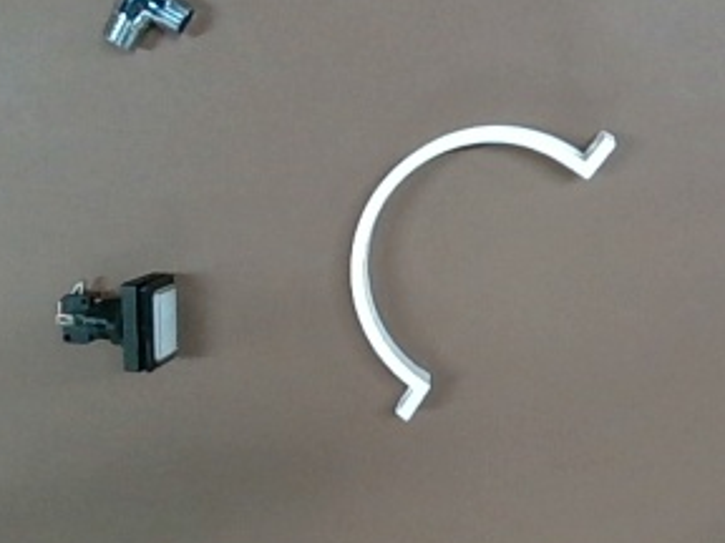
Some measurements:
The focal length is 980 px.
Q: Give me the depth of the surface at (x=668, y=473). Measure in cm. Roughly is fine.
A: Maybe 57 cm.
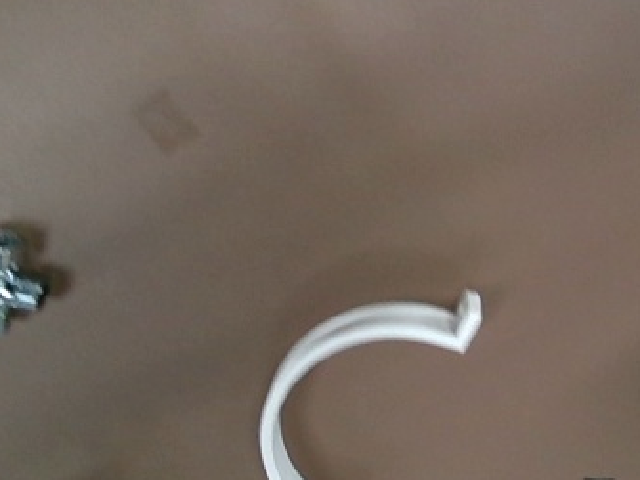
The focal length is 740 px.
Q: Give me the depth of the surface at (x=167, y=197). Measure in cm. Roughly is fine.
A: Maybe 41 cm.
